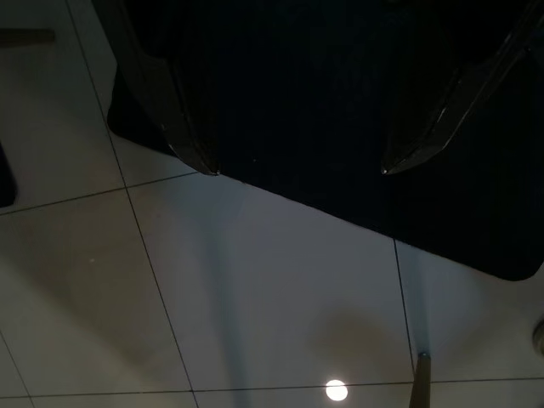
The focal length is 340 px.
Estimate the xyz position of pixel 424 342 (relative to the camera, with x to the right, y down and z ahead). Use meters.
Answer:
(0.347, 0.288, 0.774)

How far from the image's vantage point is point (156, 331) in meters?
0.943

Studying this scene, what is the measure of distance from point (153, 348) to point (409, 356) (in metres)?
0.686

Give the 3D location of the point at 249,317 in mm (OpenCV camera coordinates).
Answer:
(-61, 259, 867)

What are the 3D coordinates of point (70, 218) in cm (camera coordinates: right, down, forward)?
(-55.4, 0.3, 91.4)

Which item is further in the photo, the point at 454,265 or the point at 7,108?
the point at 7,108

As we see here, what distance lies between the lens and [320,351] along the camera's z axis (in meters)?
0.847

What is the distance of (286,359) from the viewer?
2.869 feet

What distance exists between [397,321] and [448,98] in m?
0.794

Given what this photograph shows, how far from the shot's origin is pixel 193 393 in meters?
0.971

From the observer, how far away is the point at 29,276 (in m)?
1.001

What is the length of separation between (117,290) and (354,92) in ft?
2.612

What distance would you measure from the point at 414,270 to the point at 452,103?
2.391ft

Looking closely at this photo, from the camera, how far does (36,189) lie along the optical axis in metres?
0.918

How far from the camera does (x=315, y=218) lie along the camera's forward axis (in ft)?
2.474

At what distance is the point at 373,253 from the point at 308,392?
0.423m

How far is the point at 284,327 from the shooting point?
85.2 cm

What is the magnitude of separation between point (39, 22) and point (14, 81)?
16.7 centimetres

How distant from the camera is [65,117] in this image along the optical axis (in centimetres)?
85.5
